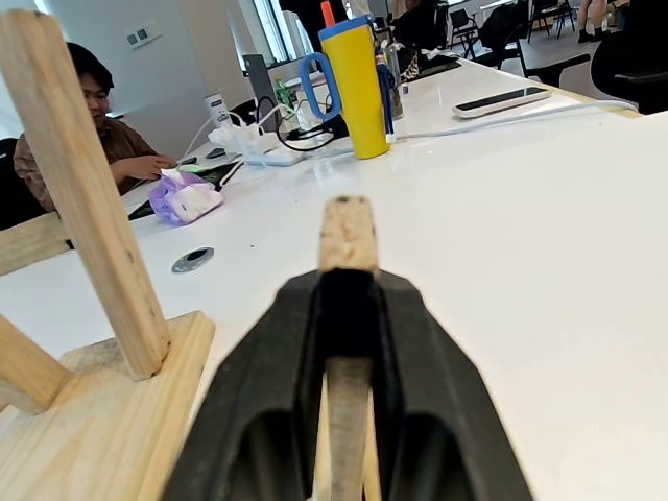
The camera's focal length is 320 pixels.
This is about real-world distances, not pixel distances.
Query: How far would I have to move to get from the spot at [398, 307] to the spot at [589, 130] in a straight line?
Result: approximately 47.9 centimeters
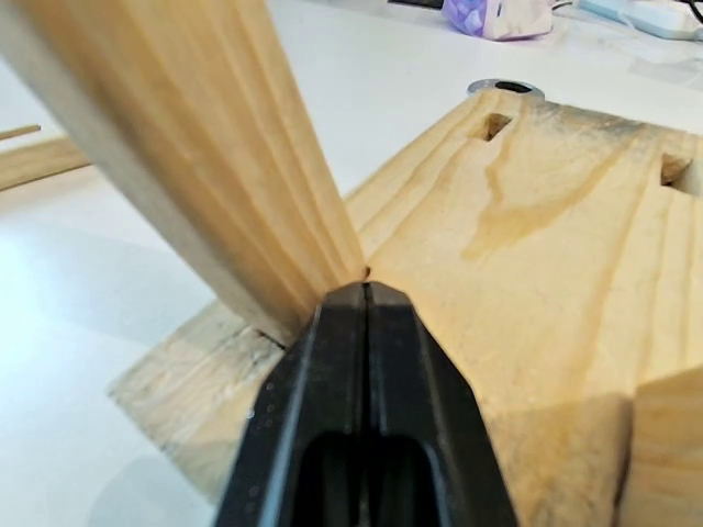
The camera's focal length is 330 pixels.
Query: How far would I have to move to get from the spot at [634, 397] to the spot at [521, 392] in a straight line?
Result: approximately 2.7 centimeters
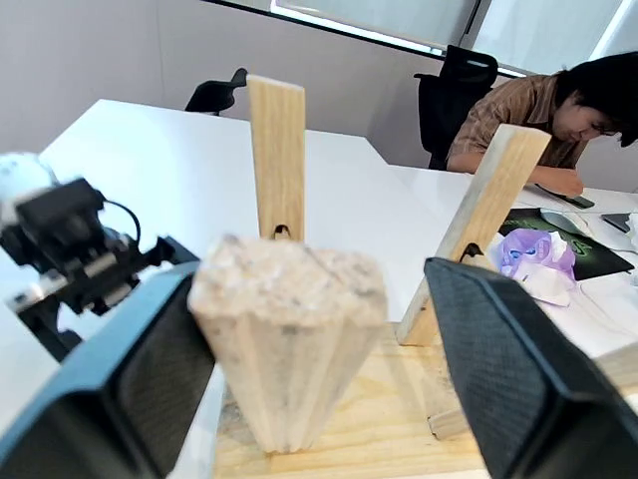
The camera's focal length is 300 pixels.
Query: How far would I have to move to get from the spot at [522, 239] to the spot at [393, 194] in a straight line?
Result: approximately 27.1 centimeters
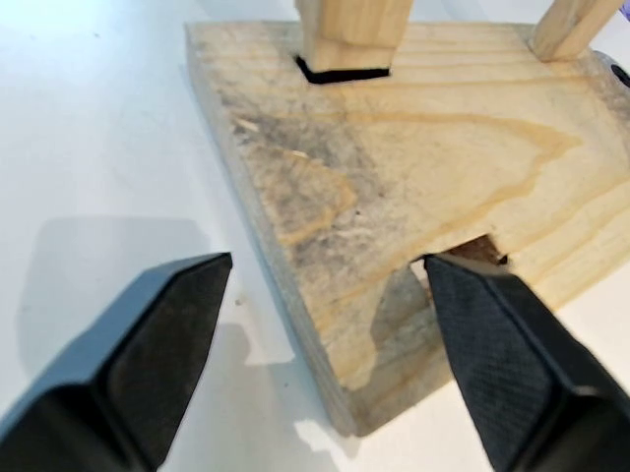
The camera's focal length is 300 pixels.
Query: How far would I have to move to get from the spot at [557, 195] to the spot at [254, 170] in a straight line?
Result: approximately 13.6 centimeters
